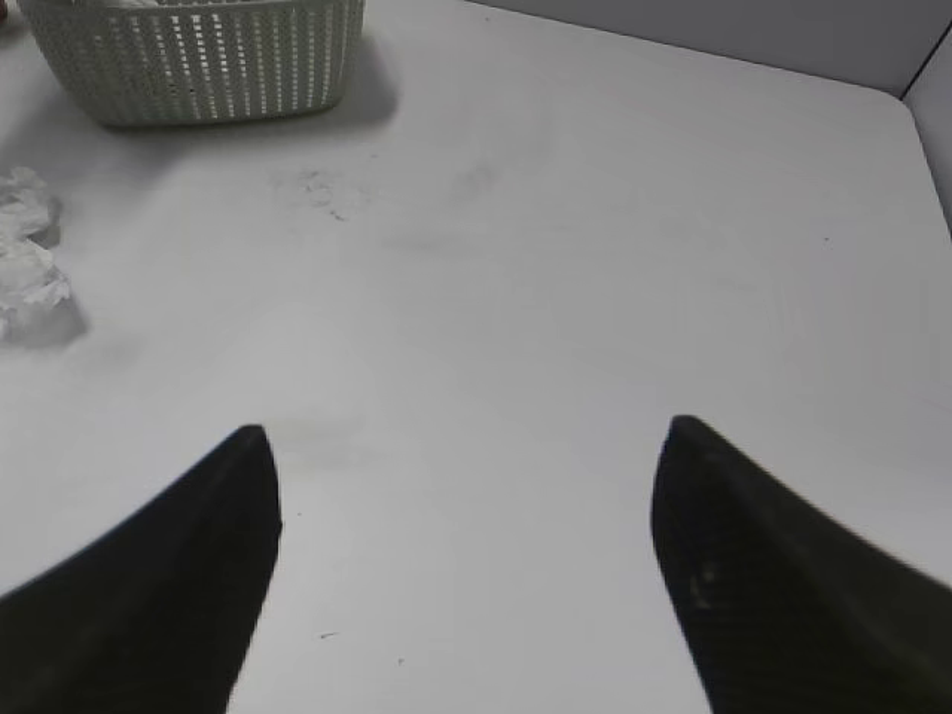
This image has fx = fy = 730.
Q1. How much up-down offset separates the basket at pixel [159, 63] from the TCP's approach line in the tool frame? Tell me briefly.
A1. Estimate: 3.6 cm up.

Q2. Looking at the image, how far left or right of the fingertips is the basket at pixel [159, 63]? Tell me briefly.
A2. Estimate: 17.8 cm left.

